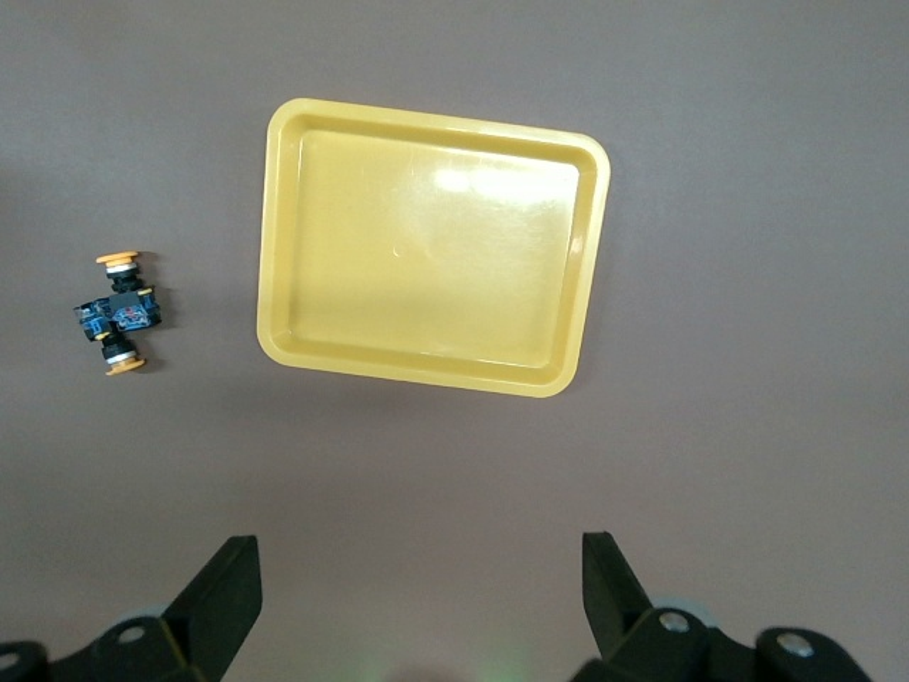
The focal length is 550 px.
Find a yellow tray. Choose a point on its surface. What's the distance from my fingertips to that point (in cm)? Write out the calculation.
Where the fingertips would meet: at (421, 543), depth ~ 16.4 cm
Yellow tray: at (431, 240), depth ~ 56.9 cm
Ahead = object depth - fingertip depth = 56.9 - 16.4 = 40.5 cm
Right of the fingertips ~ -1.7 cm
Down from the fingertips ~ -16.6 cm
Distance = sqrt(ahead**2 + right**2 + down**2) = sqrt(40.5**2 + (-1.7)**2 + (-16.6)**2) = 43.8 cm
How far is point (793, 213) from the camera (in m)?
0.553
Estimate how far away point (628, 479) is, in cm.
61.6
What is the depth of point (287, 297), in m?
0.579
